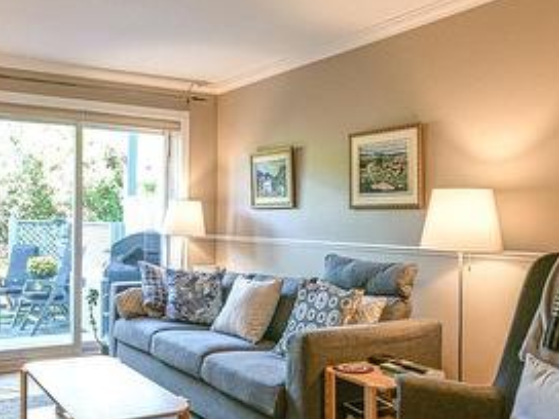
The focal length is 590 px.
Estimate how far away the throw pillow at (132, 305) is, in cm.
436.7
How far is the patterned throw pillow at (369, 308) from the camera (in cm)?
303.5
